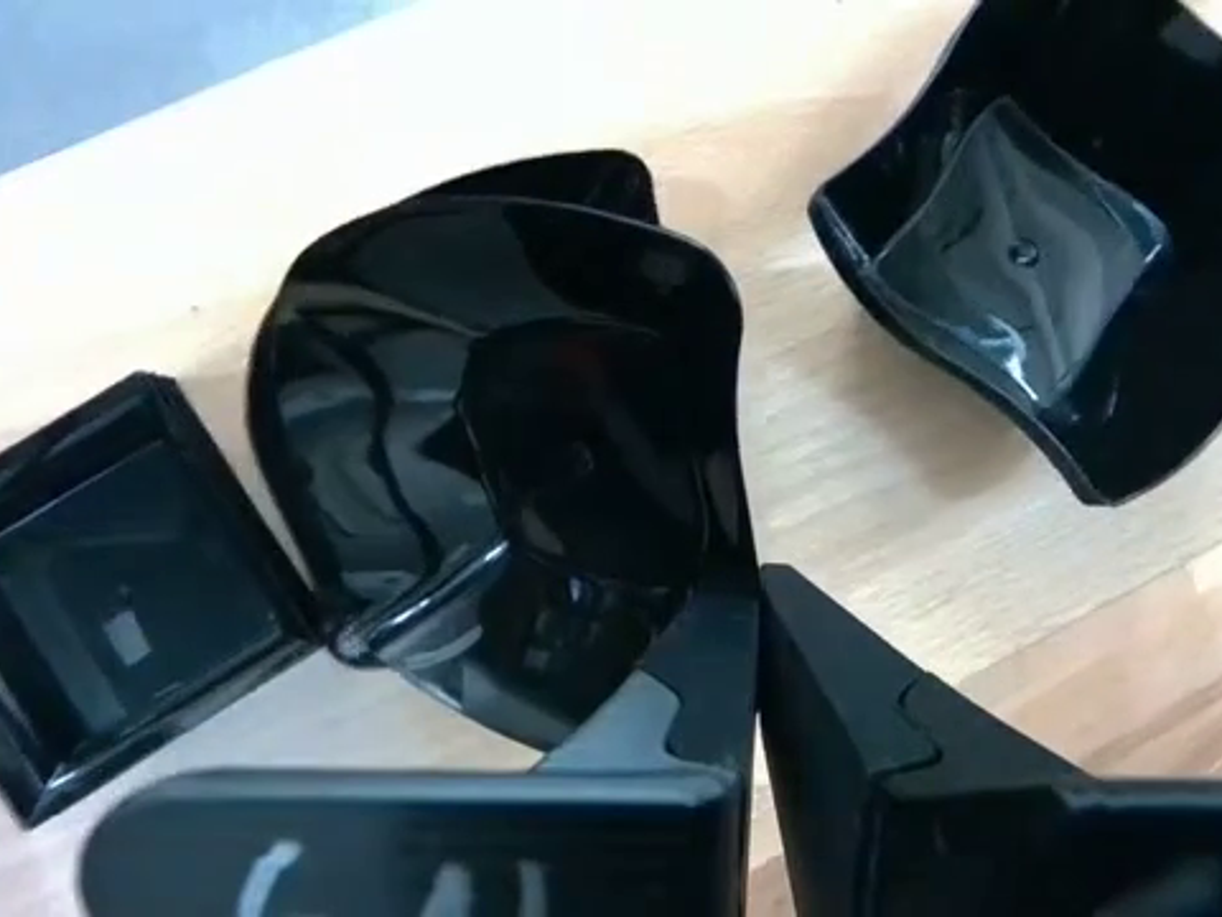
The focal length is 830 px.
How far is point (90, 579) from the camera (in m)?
0.158
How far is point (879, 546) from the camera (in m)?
0.193
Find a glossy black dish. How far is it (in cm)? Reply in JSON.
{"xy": [1083, 230], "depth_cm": 19.1}
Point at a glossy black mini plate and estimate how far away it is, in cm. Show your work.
Location: (87, 587)
Opposite edges: (0, 453), (178, 733)
Span in pixels = √((178 − 0)² + (733 − 453)²) = 332 px
True span ≈ 6.2 cm
Depth = focal length × true span / span in pixels = 830 × 6.2 / 332 = 15.5 cm
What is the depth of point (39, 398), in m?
0.170
